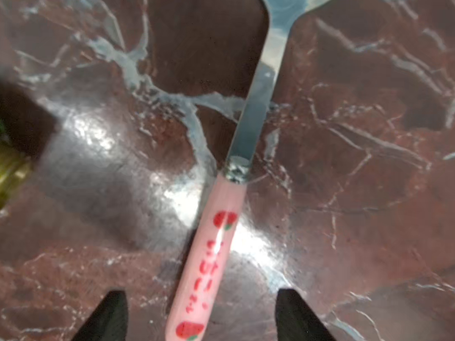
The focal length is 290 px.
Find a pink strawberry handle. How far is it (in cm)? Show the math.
Location: (194, 298)
Edge pixels: (186, 260), (223, 272)
Span in the image = sqrt((223 - 186)^2 + (272 - 260)^2) = 39 px
True span: about 1.3 cm
Depth = focal length * true span / span in the image = 290 * 1.3 / 39 = 9.7 cm
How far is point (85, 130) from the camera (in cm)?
9.0
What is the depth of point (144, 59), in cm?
8.2
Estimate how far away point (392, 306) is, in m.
0.125
